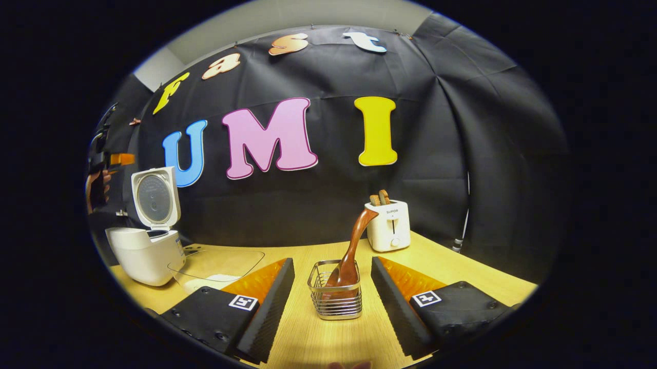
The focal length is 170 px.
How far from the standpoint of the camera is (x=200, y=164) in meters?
0.521

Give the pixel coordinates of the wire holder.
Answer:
(334, 296)

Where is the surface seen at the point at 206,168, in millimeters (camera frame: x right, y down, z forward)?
(-516, -102, 534)

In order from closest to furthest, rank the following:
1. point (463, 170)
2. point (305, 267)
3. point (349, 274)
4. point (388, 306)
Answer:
point (388, 306)
point (349, 274)
point (305, 267)
point (463, 170)

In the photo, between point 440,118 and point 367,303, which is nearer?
point 367,303

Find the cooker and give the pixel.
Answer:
[146,246]

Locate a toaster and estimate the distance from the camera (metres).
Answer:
[388,225], 0.458 metres

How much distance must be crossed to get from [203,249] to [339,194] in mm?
743

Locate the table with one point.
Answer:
(461, 269)

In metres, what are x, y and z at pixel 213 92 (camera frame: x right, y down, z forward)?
(-0.544, -0.520, 0.486)

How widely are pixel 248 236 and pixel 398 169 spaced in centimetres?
71.7

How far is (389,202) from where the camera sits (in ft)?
1.794

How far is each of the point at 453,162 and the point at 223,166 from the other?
3.097 feet

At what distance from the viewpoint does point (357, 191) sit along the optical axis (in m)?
0.631

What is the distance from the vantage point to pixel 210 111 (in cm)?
49.5

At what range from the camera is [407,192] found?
2.040 feet

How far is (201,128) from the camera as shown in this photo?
0.496 m

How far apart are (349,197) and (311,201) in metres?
0.147

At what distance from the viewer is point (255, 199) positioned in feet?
1.949

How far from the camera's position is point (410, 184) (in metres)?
0.611

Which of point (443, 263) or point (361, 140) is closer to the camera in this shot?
point (443, 263)

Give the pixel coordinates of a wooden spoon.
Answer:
[352, 251]
